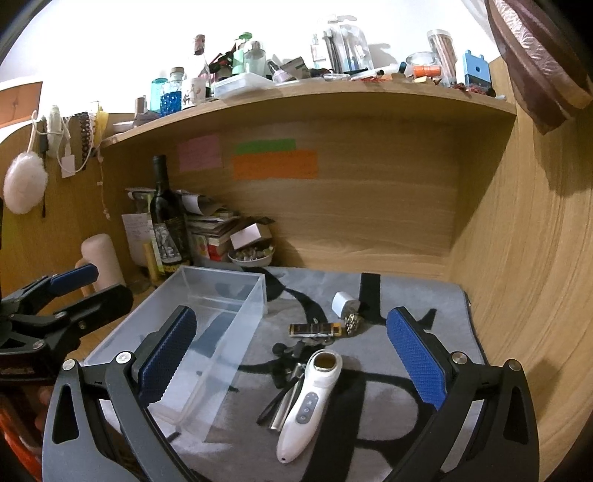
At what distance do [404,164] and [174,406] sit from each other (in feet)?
1.87

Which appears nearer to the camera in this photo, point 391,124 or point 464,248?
point 464,248

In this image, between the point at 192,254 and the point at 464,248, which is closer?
the point at 464,248

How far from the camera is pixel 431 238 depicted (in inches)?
17.75

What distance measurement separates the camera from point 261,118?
37.8 centimetres

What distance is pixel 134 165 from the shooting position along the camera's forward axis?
491 millimetres

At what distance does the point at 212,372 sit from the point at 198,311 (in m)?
0.20

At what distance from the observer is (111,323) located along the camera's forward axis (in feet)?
1.14

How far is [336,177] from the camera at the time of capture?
0.47 m

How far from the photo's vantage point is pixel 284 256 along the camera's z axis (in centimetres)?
57.7

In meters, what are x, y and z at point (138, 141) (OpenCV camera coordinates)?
(-0.354, -0.243, 0.408)

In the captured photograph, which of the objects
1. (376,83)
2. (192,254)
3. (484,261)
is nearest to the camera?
(376,83)

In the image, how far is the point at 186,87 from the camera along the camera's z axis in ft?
0.96

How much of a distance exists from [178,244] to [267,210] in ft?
0.74

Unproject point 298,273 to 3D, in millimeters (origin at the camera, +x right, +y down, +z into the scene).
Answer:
(18, 60, 494)

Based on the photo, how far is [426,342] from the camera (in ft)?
0.24

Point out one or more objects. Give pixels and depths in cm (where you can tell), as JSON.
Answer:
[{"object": "striped lighter", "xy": [315, 329], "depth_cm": 32.7}, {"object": "wine bottle", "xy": [167, 219], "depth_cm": 41.1}, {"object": "clear plastic bin", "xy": [208, 315]}, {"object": "grey mat", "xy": [437, 297], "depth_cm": 36.0}, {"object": "white wall", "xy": [111, 37]}]

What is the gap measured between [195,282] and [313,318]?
0.22 m
